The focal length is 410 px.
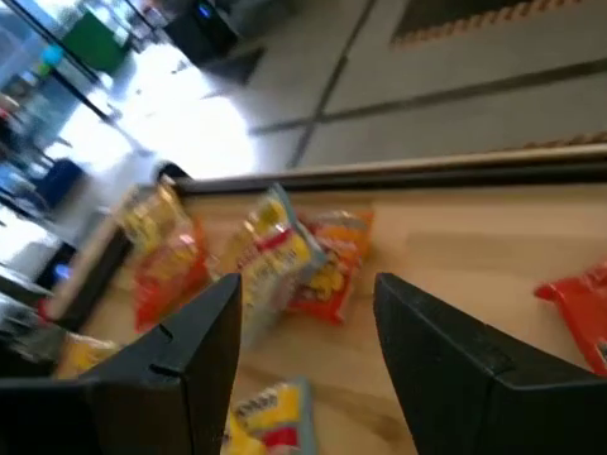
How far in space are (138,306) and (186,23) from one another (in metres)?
3.56

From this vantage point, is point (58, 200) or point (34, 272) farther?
point (58, 200)

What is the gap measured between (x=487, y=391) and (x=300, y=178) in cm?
49.4

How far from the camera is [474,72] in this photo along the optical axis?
175.8 centimetres

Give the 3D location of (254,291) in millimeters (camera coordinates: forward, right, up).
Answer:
(415, -50, -64)

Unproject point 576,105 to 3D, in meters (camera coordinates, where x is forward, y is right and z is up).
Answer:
(1.419, 0.908, 0.409)

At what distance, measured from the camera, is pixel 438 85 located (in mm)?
1838

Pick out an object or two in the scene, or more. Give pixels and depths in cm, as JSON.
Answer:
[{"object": "red packet", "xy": [157, 247], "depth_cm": 59.7}]

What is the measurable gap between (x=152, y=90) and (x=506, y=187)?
430.9 centimetres

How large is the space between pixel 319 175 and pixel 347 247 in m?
0.15

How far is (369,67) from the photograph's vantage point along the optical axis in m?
2.21

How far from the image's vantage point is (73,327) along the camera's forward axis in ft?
2.12

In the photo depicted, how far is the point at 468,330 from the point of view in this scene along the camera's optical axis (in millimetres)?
76

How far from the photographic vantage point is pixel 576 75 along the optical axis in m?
1.48

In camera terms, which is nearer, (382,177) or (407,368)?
(407,368)

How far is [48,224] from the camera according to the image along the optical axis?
345.1 centimetres

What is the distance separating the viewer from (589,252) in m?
0.33

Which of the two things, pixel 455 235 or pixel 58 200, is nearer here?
pixel 455 235
